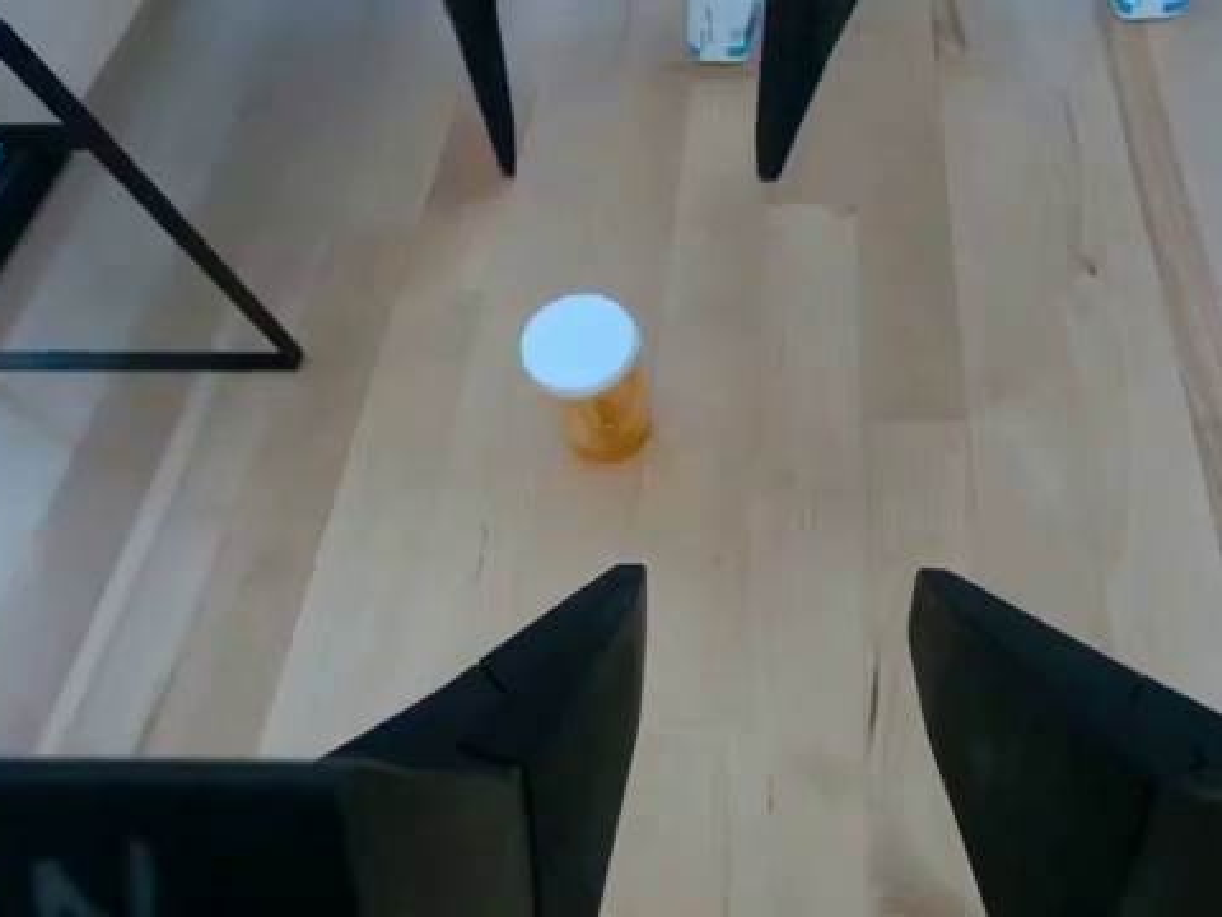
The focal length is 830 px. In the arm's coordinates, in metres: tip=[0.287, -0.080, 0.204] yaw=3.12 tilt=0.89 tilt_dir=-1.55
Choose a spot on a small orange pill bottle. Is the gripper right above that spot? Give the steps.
Small orange pill bottle: pixel (579, 342)
Going straight down, the gripper lands at: (775, 830)
Offset right in the picture ≈ -0.069 m
Offset up in the picture ≈ 0.167 m
Picture right, in the arm's axes = (cos(yaw), sin(yaw)) = (cos(3.12), sin(3.12)) = (-1.000, 0.022)
Picture up, in the arm's axes = (-sin(yaw), cos(yaw)) = (-0.022, -1.000)
Move = offset right · picture right + offset up · picture up = -0.069 · (-1.000, 0.022) + 0.167 · (-0.022, -1.000) = (0.065, -0.169) m
Target = tip + move = (0.287, -0.080) + (0.065, -0.169) = (0.352, -0.249) m
Length of the move = √(0.065² + (-0.169)²) = 0.181 m
Lined up (within 0.02 m)? 0.181 ≥ 0.02, so no
